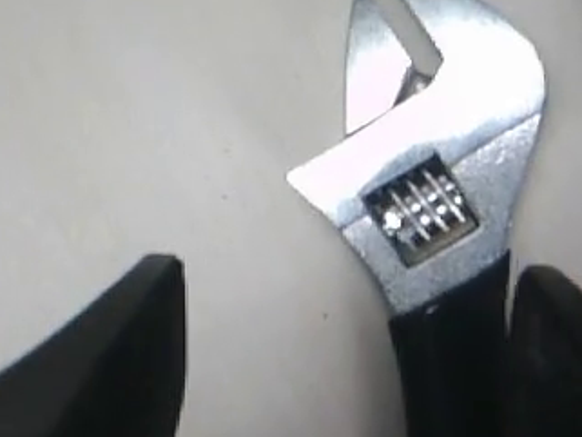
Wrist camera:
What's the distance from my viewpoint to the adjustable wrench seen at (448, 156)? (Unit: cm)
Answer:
About 17.1 centimeters.
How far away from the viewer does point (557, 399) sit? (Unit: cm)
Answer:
I'd estimate 10.1 centimeters.
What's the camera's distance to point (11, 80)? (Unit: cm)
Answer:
Around 18.7 centimeters.
